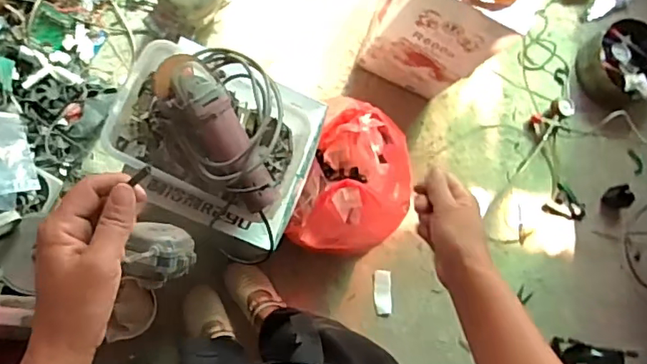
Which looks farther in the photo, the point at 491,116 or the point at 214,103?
the point at 491,116

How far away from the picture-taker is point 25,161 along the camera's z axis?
1.168 m

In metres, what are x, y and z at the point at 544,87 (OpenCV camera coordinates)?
(0.647, -0.274, 1.676)

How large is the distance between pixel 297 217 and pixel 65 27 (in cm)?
73.3

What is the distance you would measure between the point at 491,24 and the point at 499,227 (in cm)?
62.4

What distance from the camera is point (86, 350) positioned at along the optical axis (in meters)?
0.345

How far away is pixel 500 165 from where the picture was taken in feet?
5.307

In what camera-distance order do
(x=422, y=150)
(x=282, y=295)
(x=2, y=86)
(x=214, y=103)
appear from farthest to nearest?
(x=422, y=150) → (x=282, y=295) → (x=2, y=86) → (x=214, y=103)

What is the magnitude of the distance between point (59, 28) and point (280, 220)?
0.771 m

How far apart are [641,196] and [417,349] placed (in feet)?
2.830

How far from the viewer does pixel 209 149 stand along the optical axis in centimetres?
85.7

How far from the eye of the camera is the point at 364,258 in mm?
1499

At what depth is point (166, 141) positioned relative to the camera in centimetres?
88.9

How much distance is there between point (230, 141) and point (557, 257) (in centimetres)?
120.2

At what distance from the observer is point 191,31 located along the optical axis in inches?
52.82

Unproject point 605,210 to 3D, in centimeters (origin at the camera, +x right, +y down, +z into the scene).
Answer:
(82.5, 9.0, 165.8)

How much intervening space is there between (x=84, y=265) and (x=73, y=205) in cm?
4.7

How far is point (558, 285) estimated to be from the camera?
64.84 inches

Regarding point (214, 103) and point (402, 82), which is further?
point (402, 82)

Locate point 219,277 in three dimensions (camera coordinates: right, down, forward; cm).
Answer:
(-26.6, 24.3, 131.8)

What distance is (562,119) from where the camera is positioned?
1.625 m

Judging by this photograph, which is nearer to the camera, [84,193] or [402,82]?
[84,193]

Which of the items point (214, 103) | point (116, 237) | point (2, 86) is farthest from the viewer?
point (2, 86)
